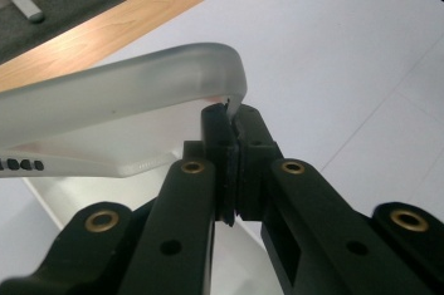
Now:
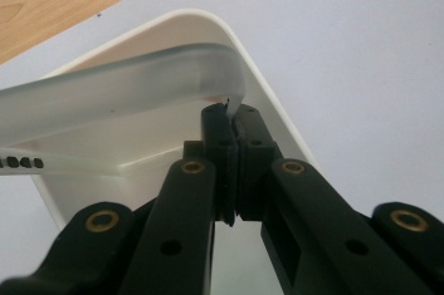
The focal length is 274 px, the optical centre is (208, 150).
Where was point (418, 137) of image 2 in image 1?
hidden
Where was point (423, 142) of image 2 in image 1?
hidden
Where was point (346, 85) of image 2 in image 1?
hidden
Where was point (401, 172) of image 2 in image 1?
hidden
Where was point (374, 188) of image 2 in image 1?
hidden
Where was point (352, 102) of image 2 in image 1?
hidden
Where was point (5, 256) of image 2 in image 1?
out of view
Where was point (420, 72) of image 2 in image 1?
[254, 98]
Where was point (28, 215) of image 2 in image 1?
out of view
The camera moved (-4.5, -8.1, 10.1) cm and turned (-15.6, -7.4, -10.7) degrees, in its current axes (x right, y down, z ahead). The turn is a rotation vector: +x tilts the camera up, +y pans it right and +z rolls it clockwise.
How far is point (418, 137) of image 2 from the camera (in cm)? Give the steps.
Match in image 1: hidden, so can't triangulate
Depth by eye ~ 20.5 cm
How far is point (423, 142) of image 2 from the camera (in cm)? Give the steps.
Match in image 1: hidden, so can't triangulate
Depth by eye ~ 20.4 cm
